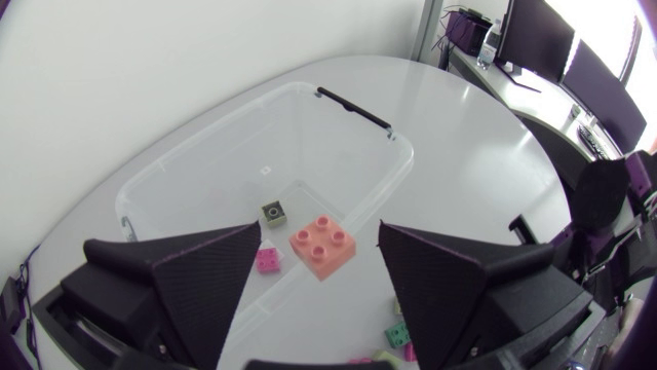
When the point at column 456, row 274 and the point at column 131, row 104 are compared by distance to the camera, the closer is the point at column 456, row 274.
The camera's distance to the point at column 331, row 59 is greater than its distance to the point at column 214, row 178 by 47 cm.
The depth of the point at column 427, row 81 is 69 cm.
The distance from the camera to the point at column 203, row 202 comes out to 27 cm.
The estimated depth of the point at column 464, row 209 from the camera is 38 cm.
The 3D distance between the point at column 456, row 274 and the point at column 203, row 202 comes to 29 cm.
